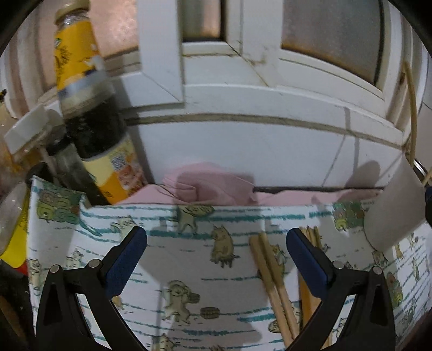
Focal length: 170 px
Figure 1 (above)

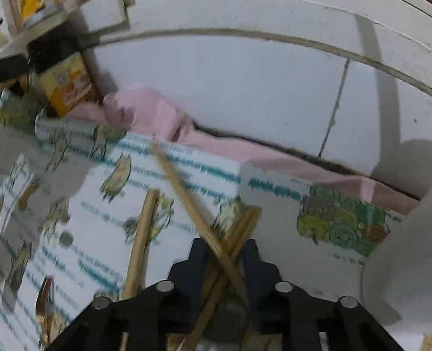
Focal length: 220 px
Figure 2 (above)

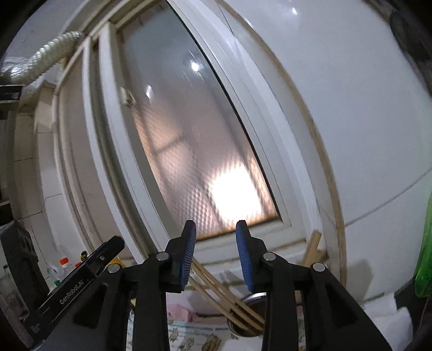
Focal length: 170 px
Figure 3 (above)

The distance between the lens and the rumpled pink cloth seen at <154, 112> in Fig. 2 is 0.190 m.
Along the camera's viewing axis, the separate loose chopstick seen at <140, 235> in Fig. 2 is 0.135 m out.
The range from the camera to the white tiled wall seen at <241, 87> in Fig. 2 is 0.160 m.
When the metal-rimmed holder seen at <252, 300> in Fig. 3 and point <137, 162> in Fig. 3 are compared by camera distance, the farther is point <137, 162> in Fig. 3.
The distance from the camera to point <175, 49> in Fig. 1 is 0.109 m.
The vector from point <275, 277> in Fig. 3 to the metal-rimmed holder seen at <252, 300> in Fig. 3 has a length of 0.205 m.
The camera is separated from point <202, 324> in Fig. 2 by 0.097 m.
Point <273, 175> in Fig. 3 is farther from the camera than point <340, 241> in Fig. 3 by 0.165 m.
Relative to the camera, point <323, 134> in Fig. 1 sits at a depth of 0.159 m.
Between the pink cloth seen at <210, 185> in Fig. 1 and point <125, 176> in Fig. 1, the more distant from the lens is the pink cloth seen at <210, 185> in Fig. 1.
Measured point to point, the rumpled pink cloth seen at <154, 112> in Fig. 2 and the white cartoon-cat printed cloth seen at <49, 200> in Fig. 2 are 0.137 m apart.
